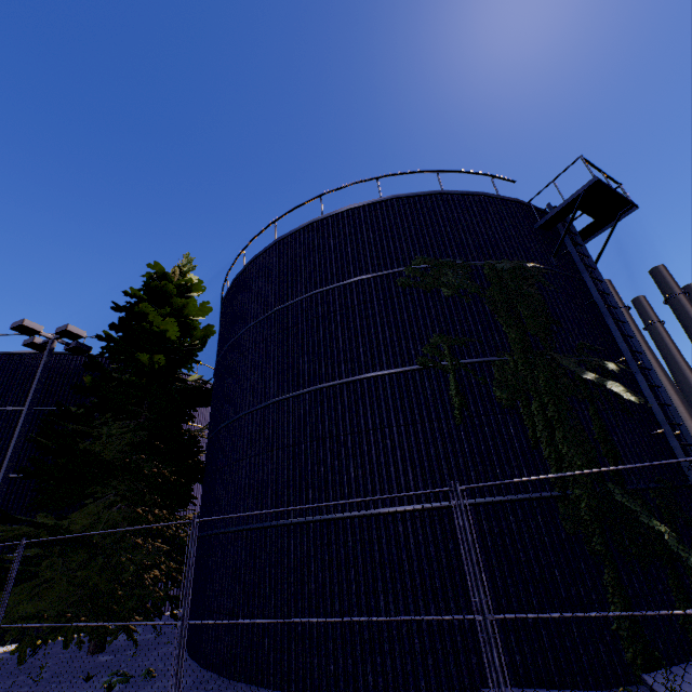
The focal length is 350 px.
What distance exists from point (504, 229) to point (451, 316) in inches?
160

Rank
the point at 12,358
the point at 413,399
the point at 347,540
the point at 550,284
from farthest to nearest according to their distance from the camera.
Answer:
the point at 12,358
the point at 550,284
the point at 413,399
the point at 347,540

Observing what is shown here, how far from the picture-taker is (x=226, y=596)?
8.55 meters

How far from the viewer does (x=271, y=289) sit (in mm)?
11797

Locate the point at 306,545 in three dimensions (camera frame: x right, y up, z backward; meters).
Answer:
(-0.87, -4.41, -7.65)

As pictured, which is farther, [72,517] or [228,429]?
[72,517]

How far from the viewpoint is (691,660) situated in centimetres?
604

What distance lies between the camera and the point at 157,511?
40.5 feet

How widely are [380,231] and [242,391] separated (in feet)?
21.8

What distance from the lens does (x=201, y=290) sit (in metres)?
18.4

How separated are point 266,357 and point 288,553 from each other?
17.5 ft

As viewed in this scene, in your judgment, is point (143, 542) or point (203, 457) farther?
point (203, 457)

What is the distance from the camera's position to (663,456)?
833cm

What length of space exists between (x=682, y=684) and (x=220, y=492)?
33.5 feet

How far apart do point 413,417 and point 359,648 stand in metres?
4.47

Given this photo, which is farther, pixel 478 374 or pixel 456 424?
pixel 478 374

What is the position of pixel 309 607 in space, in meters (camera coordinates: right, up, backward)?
(-0.74, -5.37, -7.11)

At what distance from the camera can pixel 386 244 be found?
1055 centimetres

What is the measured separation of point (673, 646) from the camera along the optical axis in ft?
19.9

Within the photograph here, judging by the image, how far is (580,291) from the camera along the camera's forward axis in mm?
10680

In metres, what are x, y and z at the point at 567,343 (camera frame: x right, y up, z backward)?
(5.84, 0.07, -9.14)

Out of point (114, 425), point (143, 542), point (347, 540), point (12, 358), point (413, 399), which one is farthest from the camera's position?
point (12, 358)

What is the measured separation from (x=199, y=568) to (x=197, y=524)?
509 centimetres
